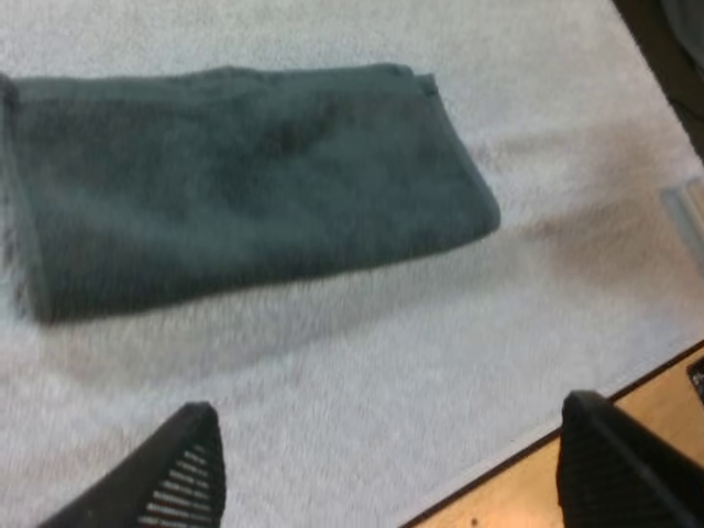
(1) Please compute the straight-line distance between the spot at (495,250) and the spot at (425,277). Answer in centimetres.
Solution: The distance of the spot at (495,250) from the spot at (425,277) is about 6.7 centimeters.
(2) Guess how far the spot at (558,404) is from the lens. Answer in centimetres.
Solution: The spot at (558,404) lies at roughly 44.7 centimeters from the camera.
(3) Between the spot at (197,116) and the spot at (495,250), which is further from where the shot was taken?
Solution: Comparing the spot at (495,250) with the spot at (197,116), the object at greater depth is the spot at (495,250).
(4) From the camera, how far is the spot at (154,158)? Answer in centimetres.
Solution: From the viewpoint of this photo, the spot at (154,158) is 36.6 centimeters away.
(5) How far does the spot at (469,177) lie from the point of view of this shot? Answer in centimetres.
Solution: From the look of it, the spot at (469,177) is 47.6 centimeters from the camera.
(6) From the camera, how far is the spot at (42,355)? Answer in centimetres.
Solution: From the lens, the spot at (42,355) is about 30.6 centimeters away.
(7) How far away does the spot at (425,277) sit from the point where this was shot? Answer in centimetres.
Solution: The distance from the camera to the spot at (425,277) is 42.9 centimeters.
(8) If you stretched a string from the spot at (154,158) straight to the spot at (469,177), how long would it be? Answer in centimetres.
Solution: A straight line from the spot at (154,158) to the spot at (469,177) would be 21.8 centimeters long.
